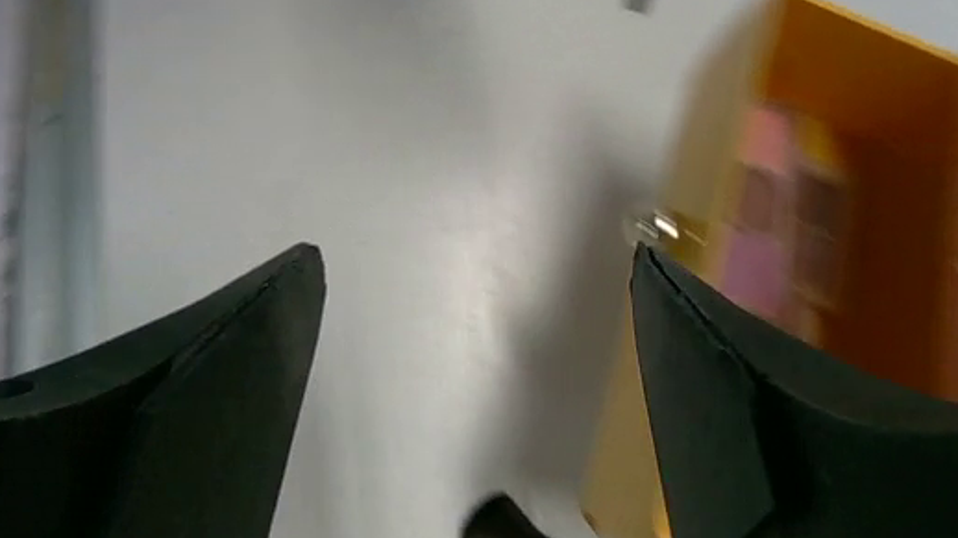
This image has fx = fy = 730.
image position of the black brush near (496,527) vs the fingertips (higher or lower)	lower
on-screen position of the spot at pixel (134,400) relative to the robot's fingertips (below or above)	below
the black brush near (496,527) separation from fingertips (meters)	0.263
